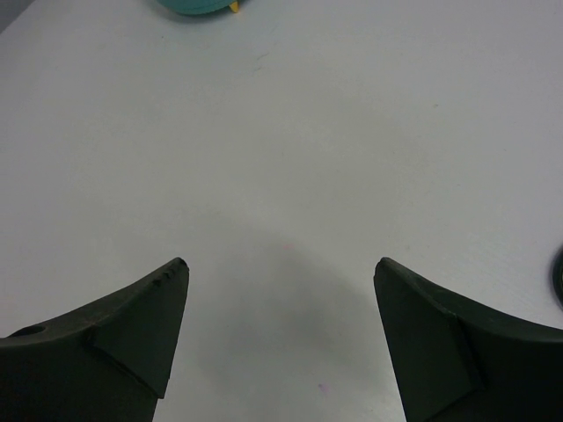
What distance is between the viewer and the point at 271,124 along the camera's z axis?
330 mm

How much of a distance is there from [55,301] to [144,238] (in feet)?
0.323

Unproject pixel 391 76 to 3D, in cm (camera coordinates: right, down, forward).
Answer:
(9.9, -12.9, 32.3)

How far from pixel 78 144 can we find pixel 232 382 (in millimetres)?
292

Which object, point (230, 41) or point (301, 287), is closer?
point (301, 287)

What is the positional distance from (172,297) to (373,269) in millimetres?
180

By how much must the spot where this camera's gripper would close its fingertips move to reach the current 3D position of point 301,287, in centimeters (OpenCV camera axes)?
(1.4, 3.5, 12.7)

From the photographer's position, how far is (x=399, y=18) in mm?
344

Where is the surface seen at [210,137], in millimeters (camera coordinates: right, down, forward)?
(-73, -74, 338)

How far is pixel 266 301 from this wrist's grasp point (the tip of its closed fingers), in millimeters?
137

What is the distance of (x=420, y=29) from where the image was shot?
1.098ft

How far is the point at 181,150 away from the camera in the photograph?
0.340 metres

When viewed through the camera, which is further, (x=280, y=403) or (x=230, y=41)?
(x=230, y=41)

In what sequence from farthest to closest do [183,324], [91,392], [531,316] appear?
[183,324]
[531,316]
[91,392]

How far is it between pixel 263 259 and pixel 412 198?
0.434 feet

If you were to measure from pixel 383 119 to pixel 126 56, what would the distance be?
303 millimetres

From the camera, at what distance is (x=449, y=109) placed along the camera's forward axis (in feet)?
0.988

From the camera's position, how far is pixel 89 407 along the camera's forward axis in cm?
7.3

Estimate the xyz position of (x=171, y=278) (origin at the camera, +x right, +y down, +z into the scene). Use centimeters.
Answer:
(-4.2, 2.4, 12.6)

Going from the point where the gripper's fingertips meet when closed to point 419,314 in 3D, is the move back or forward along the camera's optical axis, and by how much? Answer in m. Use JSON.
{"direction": "back", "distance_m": 0.048}

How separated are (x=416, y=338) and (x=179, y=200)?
0.863 feet

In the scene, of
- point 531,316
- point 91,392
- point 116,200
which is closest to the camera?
point 91,392

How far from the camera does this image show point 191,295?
0.290m

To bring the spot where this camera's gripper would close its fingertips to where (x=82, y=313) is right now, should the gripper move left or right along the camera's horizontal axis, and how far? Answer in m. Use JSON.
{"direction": "left", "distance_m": 0.050}

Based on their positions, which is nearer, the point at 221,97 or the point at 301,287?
the point at 301,287

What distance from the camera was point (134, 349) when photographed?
9.4 cm

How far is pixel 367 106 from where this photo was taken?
31.7cm
